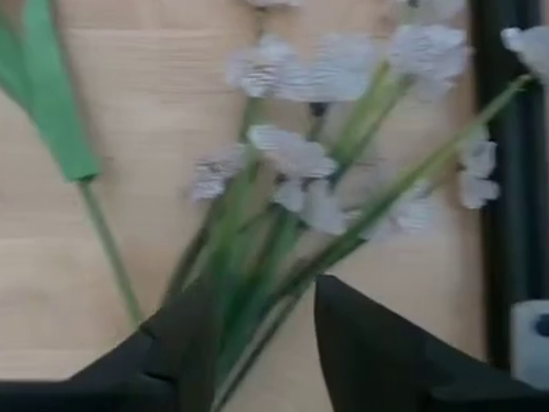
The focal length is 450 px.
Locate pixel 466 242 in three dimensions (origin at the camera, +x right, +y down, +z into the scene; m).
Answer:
(0.085, 0.017, 0.209)

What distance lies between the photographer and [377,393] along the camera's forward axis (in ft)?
0.241

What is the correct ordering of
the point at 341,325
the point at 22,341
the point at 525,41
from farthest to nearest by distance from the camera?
the point at 525,41 → the point at 22,341 → the point at 341,325

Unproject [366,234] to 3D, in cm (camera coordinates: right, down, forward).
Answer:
(4.0, 1.3, 20.0)

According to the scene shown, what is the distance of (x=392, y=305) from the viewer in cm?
20.1

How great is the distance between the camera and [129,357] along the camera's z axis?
2.42 inches

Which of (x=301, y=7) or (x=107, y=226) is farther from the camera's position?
(x=301, y=7)

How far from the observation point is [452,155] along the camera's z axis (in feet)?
0.693

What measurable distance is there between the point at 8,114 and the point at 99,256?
0.074 m

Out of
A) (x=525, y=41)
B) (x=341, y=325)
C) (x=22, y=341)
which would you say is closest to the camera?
(x=341, y=325)

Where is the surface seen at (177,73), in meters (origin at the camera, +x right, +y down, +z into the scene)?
(-0.044, -0.059, 0.194)

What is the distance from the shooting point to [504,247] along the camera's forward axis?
7.84 inches

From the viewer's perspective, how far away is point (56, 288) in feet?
0.590

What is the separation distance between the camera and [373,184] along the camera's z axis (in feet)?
0.670

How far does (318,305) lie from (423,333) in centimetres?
2.9

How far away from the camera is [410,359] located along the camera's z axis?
0.221 feet

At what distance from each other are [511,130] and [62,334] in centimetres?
21.1

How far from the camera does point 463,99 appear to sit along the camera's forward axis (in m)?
0.213

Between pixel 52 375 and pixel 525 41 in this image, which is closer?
pixel 52 375

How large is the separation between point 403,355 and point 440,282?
0.148 metres

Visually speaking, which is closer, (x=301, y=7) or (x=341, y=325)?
(x=341, y=325)

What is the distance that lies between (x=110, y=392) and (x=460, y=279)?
0.199 metres

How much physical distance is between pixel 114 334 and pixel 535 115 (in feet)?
0.665
